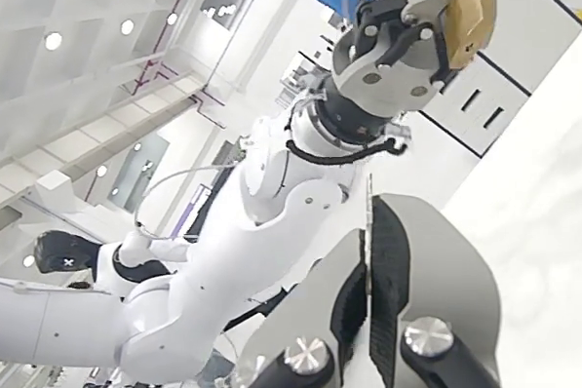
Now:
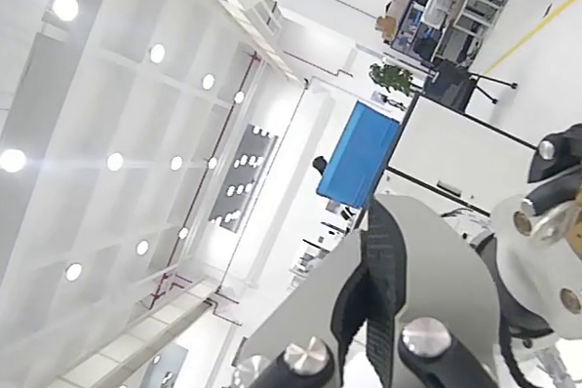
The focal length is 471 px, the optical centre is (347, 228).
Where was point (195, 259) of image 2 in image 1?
[183, 51]
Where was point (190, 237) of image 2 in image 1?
[179, 25]
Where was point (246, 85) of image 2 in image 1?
out of view
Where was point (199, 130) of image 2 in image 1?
out of view
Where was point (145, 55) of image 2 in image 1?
out of view
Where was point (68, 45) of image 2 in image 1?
out of view
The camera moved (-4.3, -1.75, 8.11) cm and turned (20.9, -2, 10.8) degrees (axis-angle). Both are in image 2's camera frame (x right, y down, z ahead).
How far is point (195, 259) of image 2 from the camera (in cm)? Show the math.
Match in image 1: (183, 51)
Lens distortion: small
Without the rotation = (183, 51) rotated by (-20.9, 2, -10.8) degrees = (197, 260)
Shift in x = 197 - 195 = 2 px, too small to triangulate
Depth by eye ≈ 632.3 cm
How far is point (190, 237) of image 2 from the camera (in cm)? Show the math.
Match in image 1: (179, 25)
Lens distortion: small
Without the rotation = (179, 25) rotated by (-20.9, 2, -10.8) degrees = (192, 238)
Shift in x = 192 - 190 = 2 px, too small to triangulate
Depth by eye ≈ 628.1 cm
